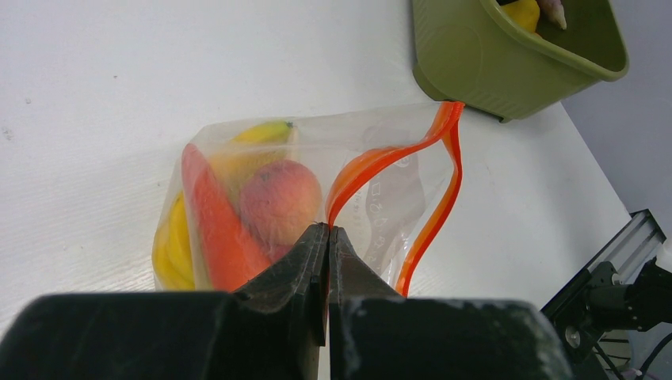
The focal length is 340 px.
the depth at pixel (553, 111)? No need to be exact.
Pixel (553, 111) sits about 68cm away.
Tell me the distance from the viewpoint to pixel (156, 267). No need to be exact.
It's roughly 30cm from the lens.
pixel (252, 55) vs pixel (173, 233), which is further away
That would be pixel (252, 55).
